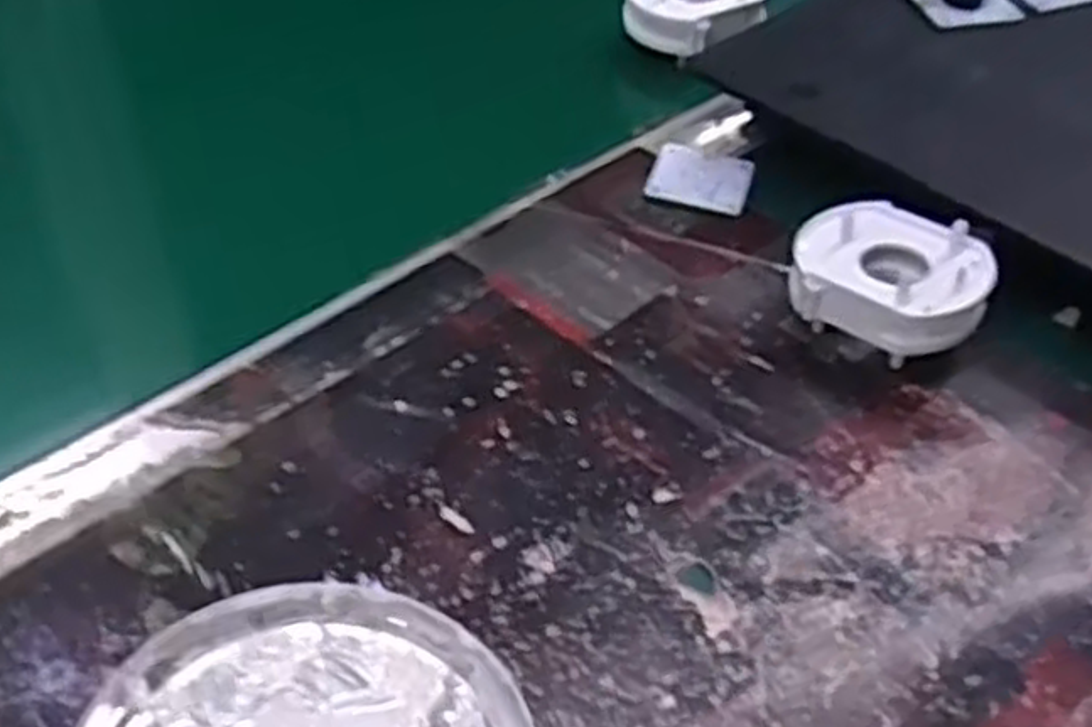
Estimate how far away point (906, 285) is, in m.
0.429
